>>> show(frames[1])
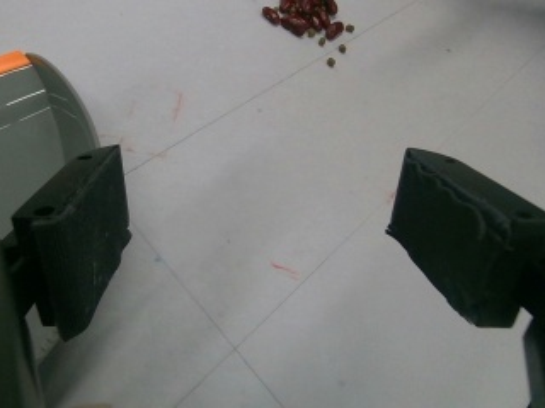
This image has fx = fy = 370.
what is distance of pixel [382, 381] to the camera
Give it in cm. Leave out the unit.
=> 16
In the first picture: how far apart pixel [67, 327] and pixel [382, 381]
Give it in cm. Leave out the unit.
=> 14
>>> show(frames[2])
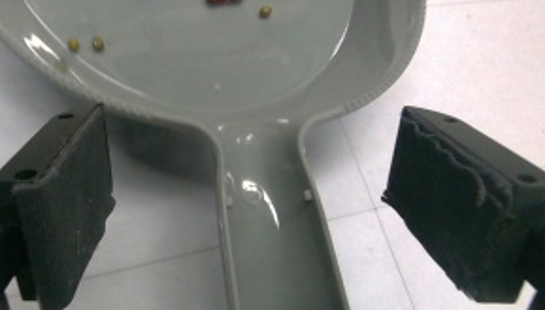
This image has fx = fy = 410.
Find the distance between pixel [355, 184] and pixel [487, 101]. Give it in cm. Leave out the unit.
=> 9
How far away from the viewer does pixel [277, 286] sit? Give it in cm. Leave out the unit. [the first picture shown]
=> 17
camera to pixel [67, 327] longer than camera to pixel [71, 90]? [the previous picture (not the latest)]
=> no
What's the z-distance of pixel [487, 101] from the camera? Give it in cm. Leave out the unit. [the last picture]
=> 20
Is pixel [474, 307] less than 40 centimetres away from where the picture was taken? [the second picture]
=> yes
